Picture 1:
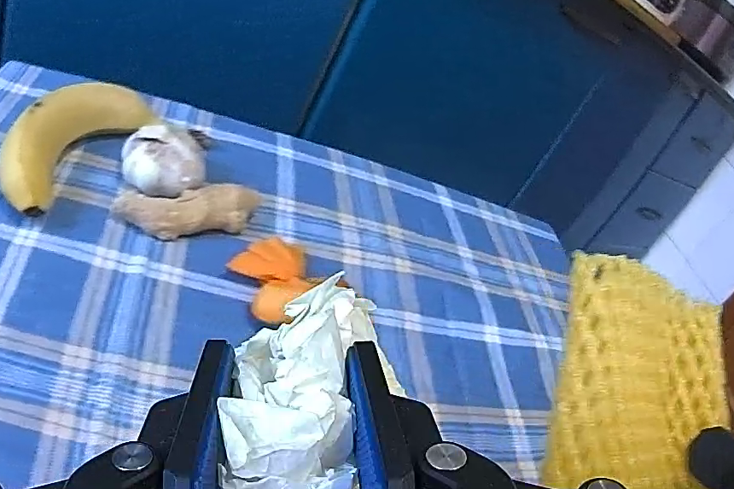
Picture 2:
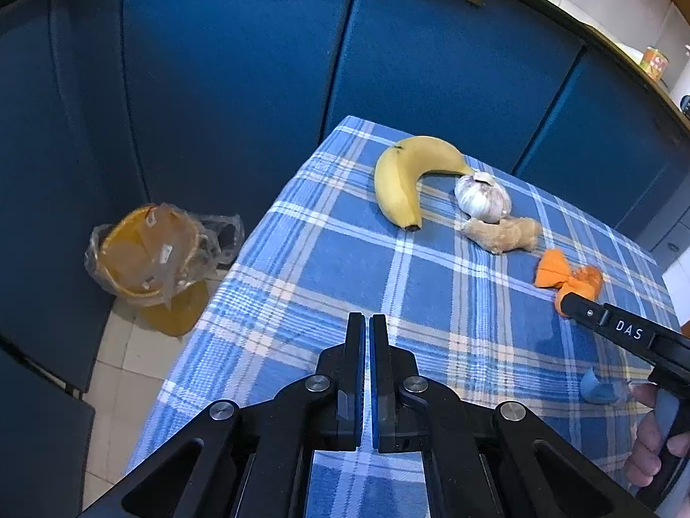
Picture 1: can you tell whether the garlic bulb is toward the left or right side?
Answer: left
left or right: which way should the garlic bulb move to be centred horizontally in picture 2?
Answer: left
